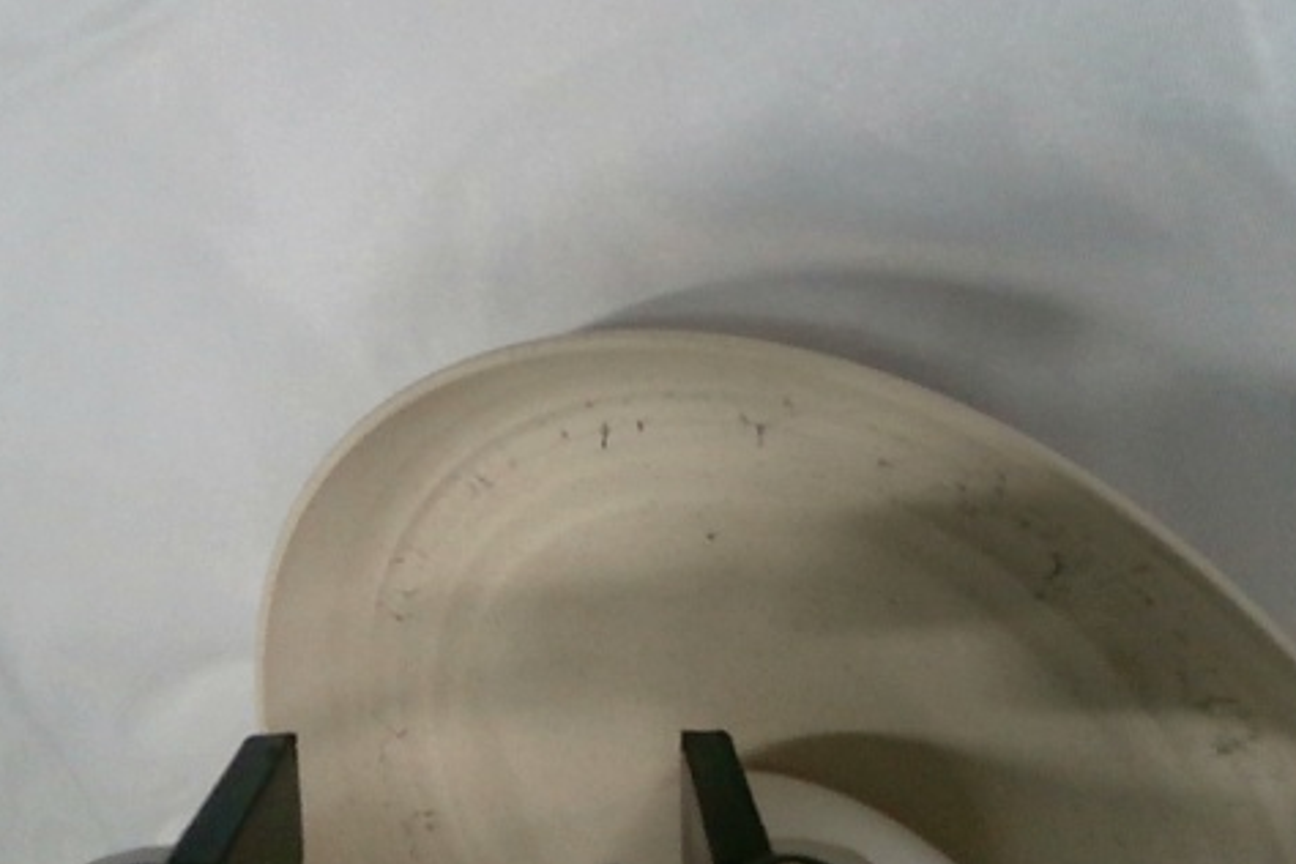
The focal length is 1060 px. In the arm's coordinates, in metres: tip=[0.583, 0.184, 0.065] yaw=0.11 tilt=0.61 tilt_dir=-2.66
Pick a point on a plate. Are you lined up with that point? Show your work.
Plate: pixel (769, 529)
Spot straight below the gripper: (670, 605)
Error right in the image ≈ 0.020 m
Error up in the image ≈ 0.022 m
Image right, in the arm's axes = (cos(yaw), sin(yaw)) = (cos(0.11), sin(0.11)) = (0.994, 0.110)
Image up, in the arm's axes = (-sin(yaw), cos(yaw)) = (-0.110, 0.994)
Move = error right × image right + error up × image up = 0.020 × (0.994, 0.110) + 0.022 × (-0.110, 0.994) = (0.017, 0.024) m
New position = tip + move = (0.583, 0.184) + (0.017, 0.024) = (0.600, 0.208) m
Length of the move = √(0.017² + 0.024²) = 0.029 m
Lined up (within 0.02 m)? 0.029 ≥ 0.02, so no
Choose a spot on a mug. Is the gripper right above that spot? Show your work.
Mug: pixel (835, 818)
Spot straight below the gripper: (670, 605)
Error right in the image ≈ 0.039 m
Error up in the image ≈ -0.030 m
Image right, in the arm's axes = (cos(yaw), sin(yaw)) = (cos(0.11), sin(0.11)) = (0.994, 0.110)
Image up, in the arm's axes = (-sin(yaw), cos(yaw)) = (-0.110, 0.994)
Move = error right × image right + error up × image up = 0.039 × (0.994, 0.110) + (-0.030) × (-0.110, 0.994) = (0.042, -0.026) m
New position = tip + move = (0.583, 0.184) + (0.042, -0.026) = (0.625, 0.158) m
Length of the move = √(0.042² + (-0.026)²) = 0.049 m
Lined up (within 0.02 m)? 0.049 ≥ 0.02, so no
